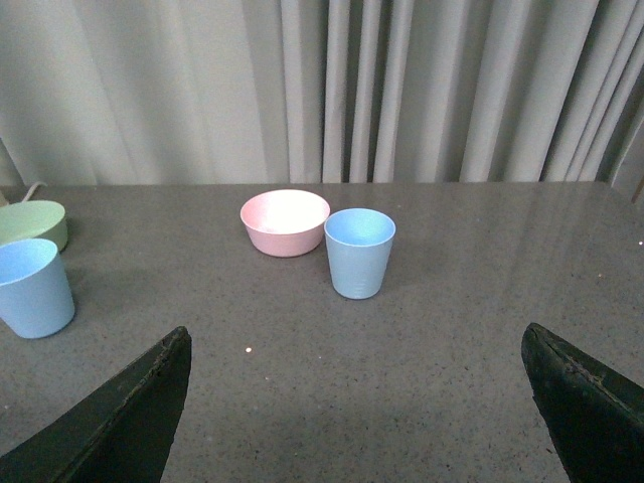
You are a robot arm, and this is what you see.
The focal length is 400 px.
The spot at 419,374: less than 9 inches from camera?
no

The spot at 240,388: less than 26 inches from camera?
yes

The spot at 84,124: less than 18 inches from camera?
no

The spot at 299,254: less than 41 inches from camera?
yes

